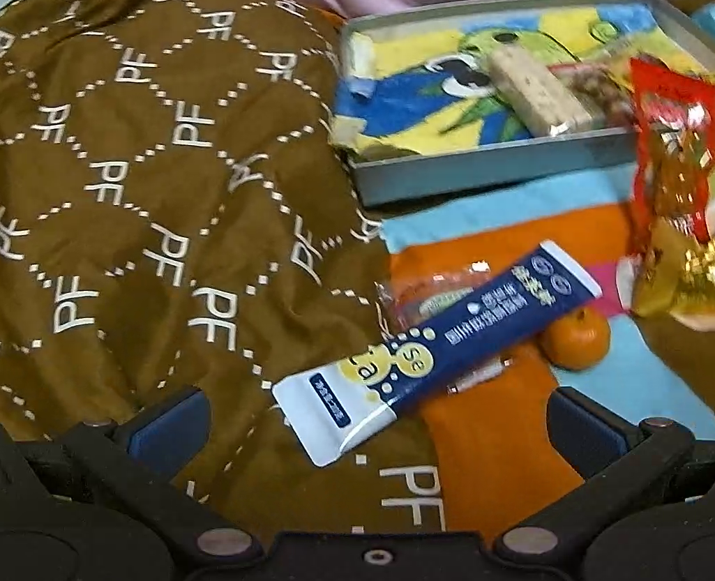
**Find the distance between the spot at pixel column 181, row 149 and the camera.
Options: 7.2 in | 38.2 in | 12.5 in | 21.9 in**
12.5 in

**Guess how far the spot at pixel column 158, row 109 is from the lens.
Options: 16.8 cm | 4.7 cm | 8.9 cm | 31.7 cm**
31.7 cm

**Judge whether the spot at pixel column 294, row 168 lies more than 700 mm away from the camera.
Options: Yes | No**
No

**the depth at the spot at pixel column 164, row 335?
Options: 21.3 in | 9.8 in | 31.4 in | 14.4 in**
9.8 in

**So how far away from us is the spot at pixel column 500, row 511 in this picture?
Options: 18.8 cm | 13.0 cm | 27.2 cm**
18.8 cm

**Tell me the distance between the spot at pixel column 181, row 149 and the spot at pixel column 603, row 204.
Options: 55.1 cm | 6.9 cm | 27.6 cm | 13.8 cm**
27.6 cm

